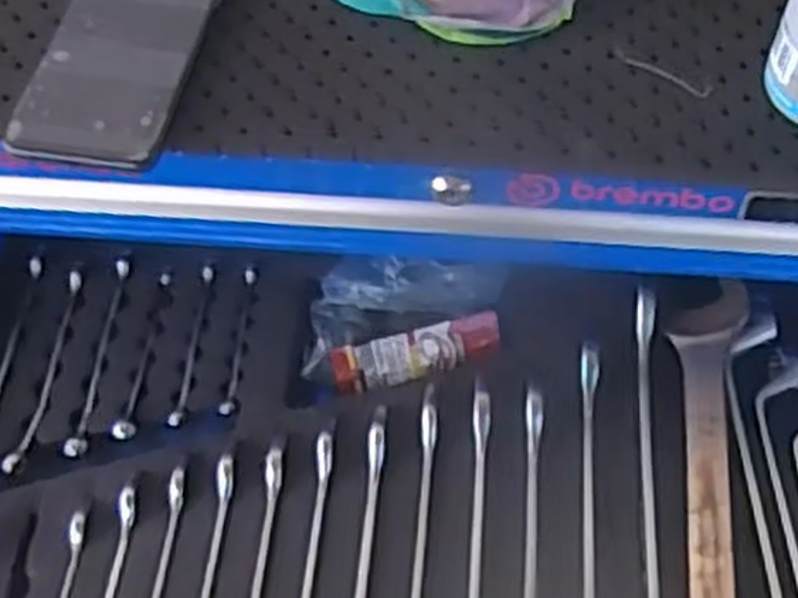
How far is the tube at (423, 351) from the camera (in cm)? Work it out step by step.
Opposite edges: (328, 375), (500, 333)
Physical span ≈ 10.4 cm
Span in the image = √((500 − 328)² + (375 − 333)²) = 177 px
Focal length ≈ 1050 px
Distance = focal length × physical span / span in the image = 1050 × 10.4 / 177 = 61.7 cm
